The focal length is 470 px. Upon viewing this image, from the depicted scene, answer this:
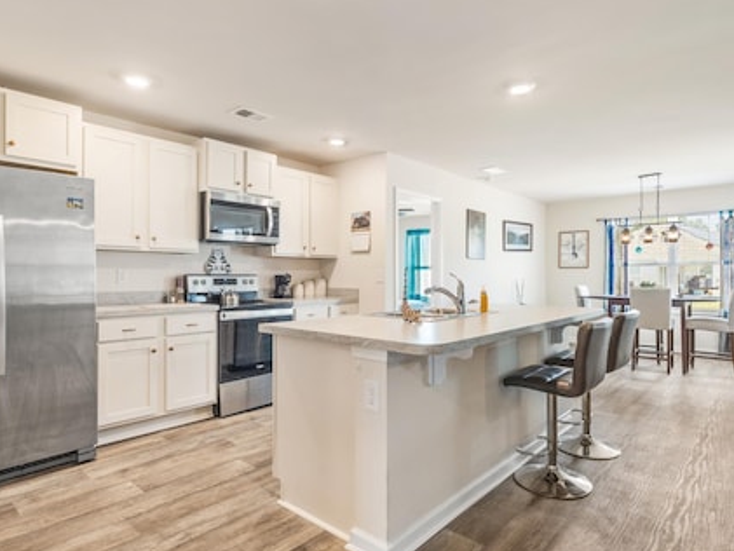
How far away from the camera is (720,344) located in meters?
6.19

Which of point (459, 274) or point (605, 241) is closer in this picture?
point (459, 274)

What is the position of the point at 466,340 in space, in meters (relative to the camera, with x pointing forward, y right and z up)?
(1.85, 0.40, -0.26)

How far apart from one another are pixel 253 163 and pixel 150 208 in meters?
1.01

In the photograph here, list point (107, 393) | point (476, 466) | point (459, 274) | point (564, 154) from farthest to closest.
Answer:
point (459, 274) > point (564, 154) > point (107, 393) > point (476, 466)

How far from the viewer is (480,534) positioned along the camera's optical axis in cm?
207

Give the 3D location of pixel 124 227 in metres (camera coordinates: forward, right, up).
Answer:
(3.52, -1.80, 0.36)

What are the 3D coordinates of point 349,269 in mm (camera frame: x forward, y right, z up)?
(4992, -179, 62)

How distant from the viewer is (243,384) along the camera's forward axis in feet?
12.8

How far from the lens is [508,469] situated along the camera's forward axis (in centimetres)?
268

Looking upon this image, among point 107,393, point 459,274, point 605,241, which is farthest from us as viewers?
point 605,241

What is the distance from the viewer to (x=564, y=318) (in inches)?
108

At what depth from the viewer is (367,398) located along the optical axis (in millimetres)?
1933

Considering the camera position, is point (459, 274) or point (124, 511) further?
point (459, 274)

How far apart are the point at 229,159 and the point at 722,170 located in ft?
18.0

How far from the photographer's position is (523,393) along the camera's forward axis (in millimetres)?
2943

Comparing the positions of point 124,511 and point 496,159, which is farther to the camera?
point 496,159

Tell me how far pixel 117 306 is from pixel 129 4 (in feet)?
7.43

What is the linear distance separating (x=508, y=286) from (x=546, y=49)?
15.4 feet

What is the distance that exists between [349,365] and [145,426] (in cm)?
216

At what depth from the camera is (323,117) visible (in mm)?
3700

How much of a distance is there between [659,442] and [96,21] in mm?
4125

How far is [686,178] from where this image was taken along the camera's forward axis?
19.2 ft
